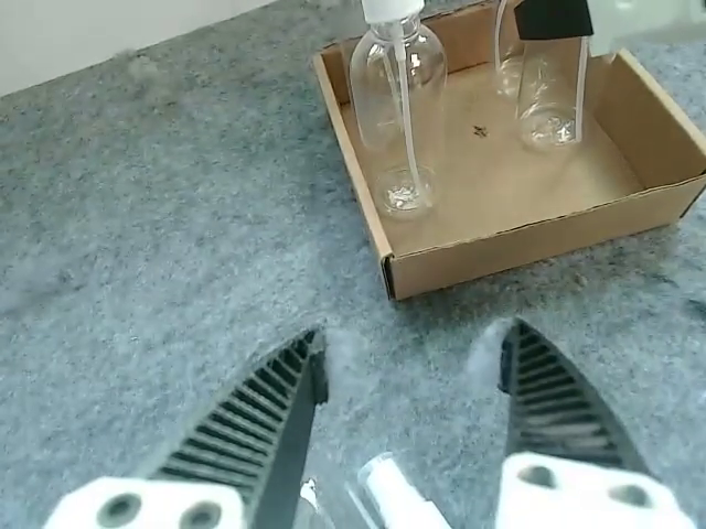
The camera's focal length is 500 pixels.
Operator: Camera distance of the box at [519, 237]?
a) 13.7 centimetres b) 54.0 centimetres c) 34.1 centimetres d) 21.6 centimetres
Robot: d
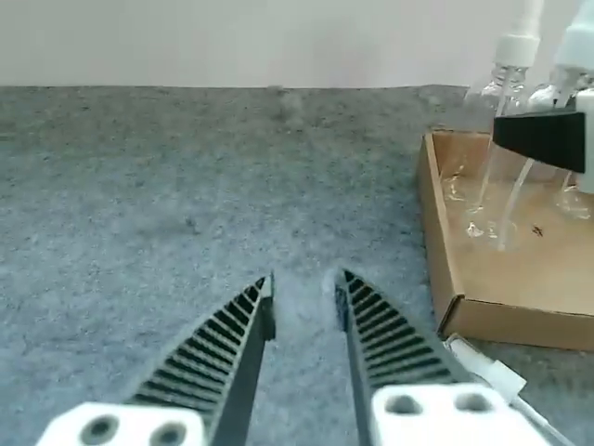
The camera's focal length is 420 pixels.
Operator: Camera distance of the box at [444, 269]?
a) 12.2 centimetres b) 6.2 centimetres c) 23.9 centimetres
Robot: c
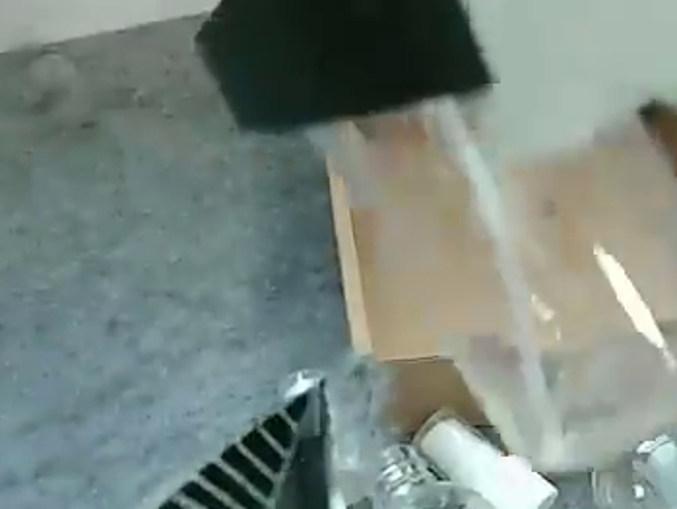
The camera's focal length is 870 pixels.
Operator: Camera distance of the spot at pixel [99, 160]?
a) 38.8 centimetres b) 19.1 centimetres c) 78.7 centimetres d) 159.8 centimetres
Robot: a
